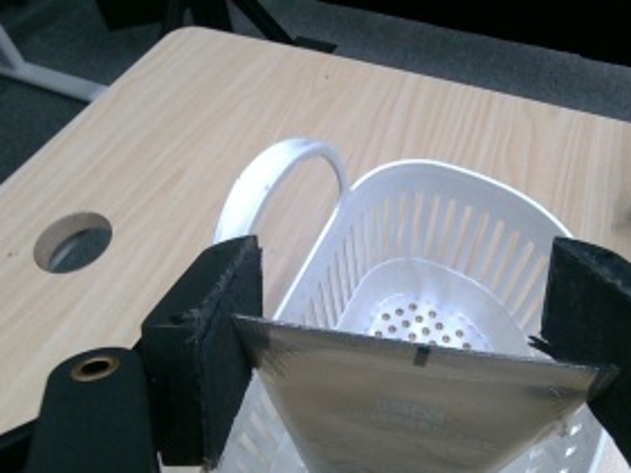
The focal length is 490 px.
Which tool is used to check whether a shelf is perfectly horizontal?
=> A spirit level
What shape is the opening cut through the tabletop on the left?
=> Round
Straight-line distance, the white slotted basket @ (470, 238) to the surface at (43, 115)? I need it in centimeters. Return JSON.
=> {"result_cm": 158.9}
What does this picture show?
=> A gripper with black jaws holds a flat, brownish-grey packet over a white plastic basket on a light wood tabletop.
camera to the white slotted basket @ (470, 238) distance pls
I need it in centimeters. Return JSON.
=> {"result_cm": 23.1}
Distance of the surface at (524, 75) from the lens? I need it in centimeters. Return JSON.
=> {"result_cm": 137.0}
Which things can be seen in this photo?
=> Gripper jaws, a packet, a basket, a table
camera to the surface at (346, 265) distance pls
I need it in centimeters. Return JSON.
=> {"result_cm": 23.2}
